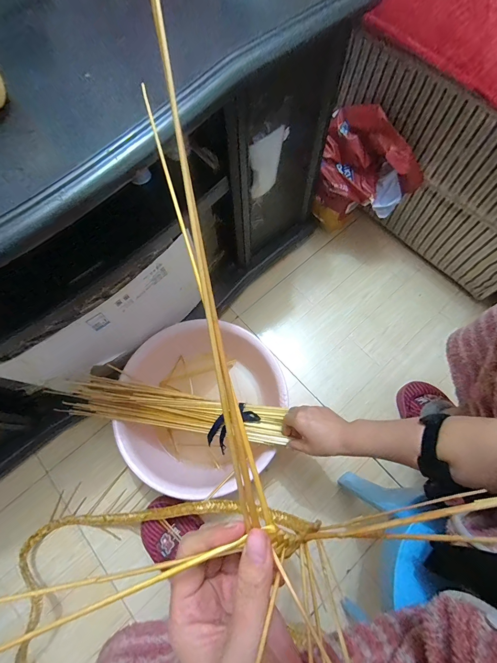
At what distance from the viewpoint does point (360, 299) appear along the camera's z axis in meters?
0.87

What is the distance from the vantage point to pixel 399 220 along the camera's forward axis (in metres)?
0.85

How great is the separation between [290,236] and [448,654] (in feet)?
2.62

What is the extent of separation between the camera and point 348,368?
2.655ft

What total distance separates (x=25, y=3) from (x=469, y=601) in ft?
2.98

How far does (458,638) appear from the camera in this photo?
0.928 feet

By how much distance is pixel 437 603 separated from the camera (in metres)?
0.31

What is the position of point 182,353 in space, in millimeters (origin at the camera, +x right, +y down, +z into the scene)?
(-162, 55, 775)

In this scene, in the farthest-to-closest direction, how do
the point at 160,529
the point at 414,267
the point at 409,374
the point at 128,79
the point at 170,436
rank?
the point at 414,267, the point at 409,374, the point at 170,436, the point at 160,529, the point at 128,79

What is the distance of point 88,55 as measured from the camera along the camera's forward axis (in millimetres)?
510

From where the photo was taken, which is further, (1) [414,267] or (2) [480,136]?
(1) [414,267]

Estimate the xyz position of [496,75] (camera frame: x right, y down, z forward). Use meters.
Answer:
(0.426, -0.439, 0.539)

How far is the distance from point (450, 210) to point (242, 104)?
1.763 feet

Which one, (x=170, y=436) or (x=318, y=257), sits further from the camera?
(x=318, y=257)

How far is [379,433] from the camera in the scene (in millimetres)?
448

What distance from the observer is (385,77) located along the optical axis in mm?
649

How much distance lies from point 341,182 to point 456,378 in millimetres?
494

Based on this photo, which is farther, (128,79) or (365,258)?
(365,258)

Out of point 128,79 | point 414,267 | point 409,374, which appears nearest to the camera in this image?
point 128,79

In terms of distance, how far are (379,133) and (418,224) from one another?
0.861 feet

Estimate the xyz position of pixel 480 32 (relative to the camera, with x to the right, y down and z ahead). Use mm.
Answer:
(401, -514, 541)

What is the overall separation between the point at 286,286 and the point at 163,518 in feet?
2.03

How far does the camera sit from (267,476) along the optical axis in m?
0.70
